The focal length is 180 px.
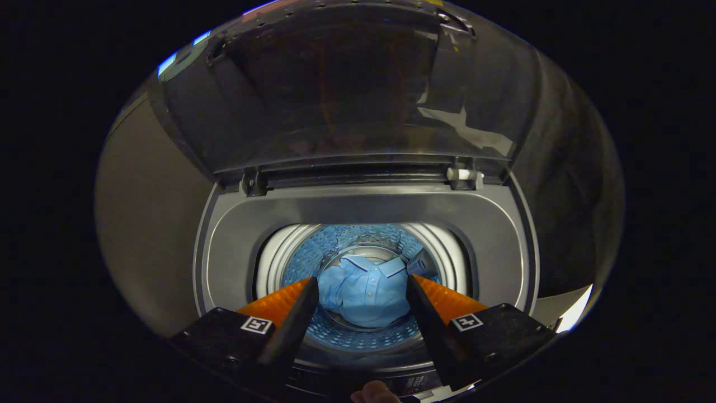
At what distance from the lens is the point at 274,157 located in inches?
6.85

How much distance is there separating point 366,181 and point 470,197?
11.0cm

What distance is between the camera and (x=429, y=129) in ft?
0.474

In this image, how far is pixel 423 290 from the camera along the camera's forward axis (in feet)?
0.381

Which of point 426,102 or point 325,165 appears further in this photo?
point 325,165

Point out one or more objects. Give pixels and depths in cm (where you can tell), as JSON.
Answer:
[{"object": "perforated drum", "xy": [329, 246]}, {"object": "light blue collared shirt", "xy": [363, 291]}, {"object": "top-loading washing machine", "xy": [366, 210], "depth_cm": 18.4}]

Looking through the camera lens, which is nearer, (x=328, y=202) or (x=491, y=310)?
(x=491, y=310)

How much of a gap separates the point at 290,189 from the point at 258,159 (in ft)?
0.193

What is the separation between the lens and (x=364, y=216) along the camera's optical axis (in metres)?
0.193

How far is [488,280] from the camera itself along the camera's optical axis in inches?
5.46

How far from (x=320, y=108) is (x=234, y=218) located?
0.546 feet

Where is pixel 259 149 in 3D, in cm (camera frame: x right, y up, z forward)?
(-11.3, 6.9, 16.4)

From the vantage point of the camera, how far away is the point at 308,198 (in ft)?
0.559

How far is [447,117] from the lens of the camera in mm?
132

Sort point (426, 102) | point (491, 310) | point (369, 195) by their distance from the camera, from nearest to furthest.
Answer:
point (491, 310) → point (426, 102) → point (369, 195)

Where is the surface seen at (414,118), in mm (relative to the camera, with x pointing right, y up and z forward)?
(45, 86, 137)

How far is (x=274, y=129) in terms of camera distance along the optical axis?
0.478 ft

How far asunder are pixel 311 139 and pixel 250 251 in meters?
0.172
